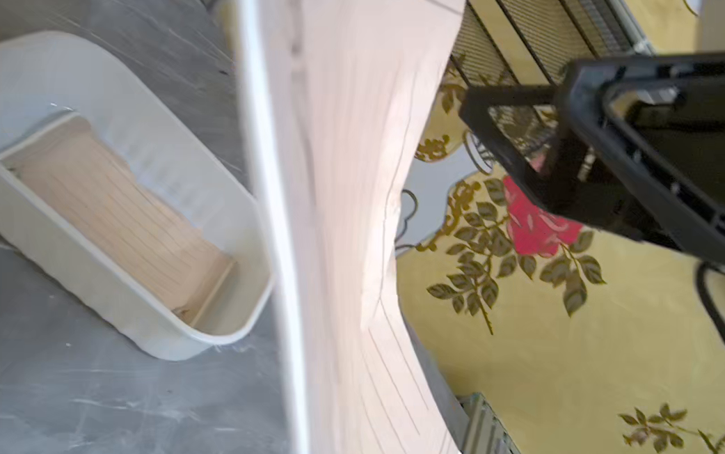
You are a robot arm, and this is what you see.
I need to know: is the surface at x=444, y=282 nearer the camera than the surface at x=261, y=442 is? Nope
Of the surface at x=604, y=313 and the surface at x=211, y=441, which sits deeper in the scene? surface at x=604, y=313
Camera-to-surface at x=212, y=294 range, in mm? 413
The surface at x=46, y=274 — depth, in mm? 315
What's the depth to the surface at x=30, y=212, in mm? 277
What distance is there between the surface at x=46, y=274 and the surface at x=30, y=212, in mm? 58
